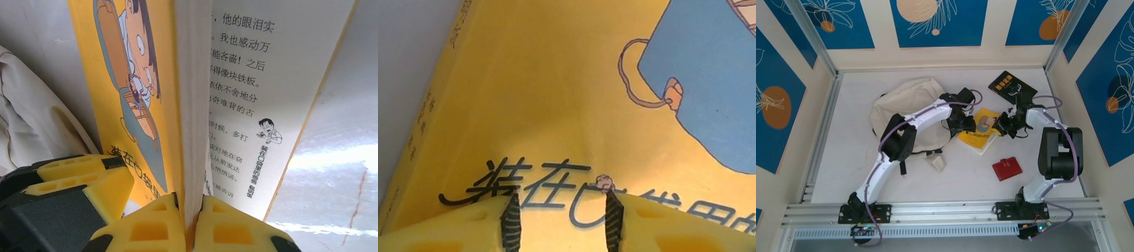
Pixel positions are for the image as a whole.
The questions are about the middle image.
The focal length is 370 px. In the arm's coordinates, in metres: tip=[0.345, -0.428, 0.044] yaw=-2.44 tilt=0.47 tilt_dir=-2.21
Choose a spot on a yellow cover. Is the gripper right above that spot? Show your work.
Yellow cover: pixel (564, 16)
Spot straight below the gripper: (563, 209)
Gap right in the picture ≈ 0.002 m
Gap up in the picture ≈ 0.049 m
Picture right, in the arm's axes = (cos(yaw), sin(yaw)) = (cos(-2.44), sin(-2.44)) = (-0.764, -0.645)
Picture up, in the arm's axes = (-sin(yaw), cos(yaw)) = (0.645, -0.764)
Move = gap right × picture right + gap up × picture up = 0.002 × (-0.764, -0.645) + 0.049 × (0.645, -0.764) = (0.030, -0.039) m
Target = tip + move = (0.345, -0.428) + (0.030, -0.039) = (0.375, -0.467) m
Distance to move = √(0.030² + (-0.039)²) = 0.049 m
Lined up (within 0.02 m)? 0.049 ≥ 0.02, so no
